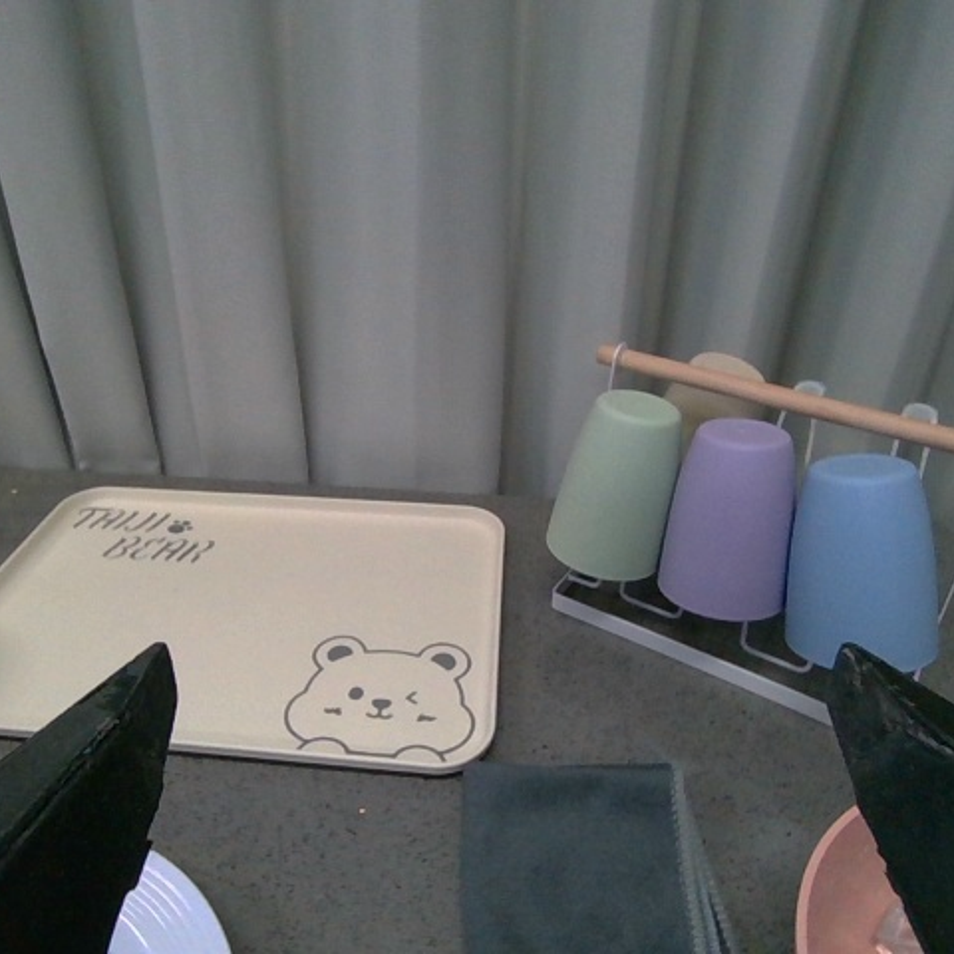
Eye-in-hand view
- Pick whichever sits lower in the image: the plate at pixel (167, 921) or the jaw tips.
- The plate at pixel (167, 921).
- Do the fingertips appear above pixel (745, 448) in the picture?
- No.
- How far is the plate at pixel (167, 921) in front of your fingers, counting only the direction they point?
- 0.124 m.
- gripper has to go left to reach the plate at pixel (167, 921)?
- Yes.
